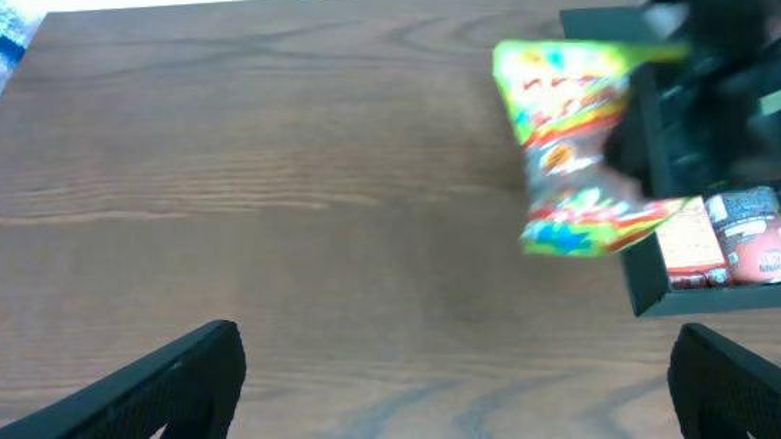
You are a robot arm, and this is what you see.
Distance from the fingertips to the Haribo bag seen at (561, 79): 10.3 in.
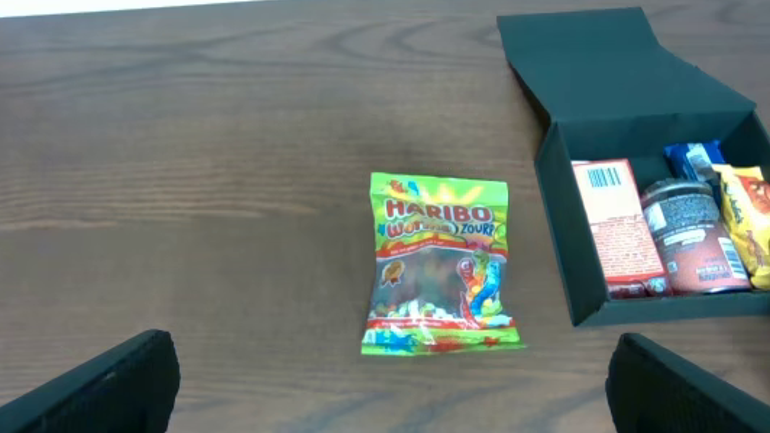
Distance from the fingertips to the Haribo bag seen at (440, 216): 14.6 in.
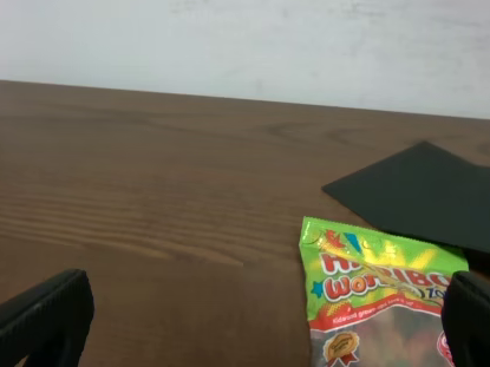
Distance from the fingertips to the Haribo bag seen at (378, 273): 8.2 in.
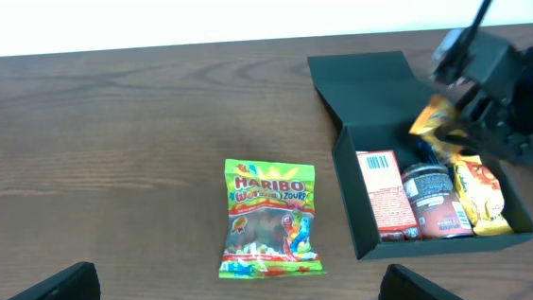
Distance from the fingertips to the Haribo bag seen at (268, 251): 13.0 in.
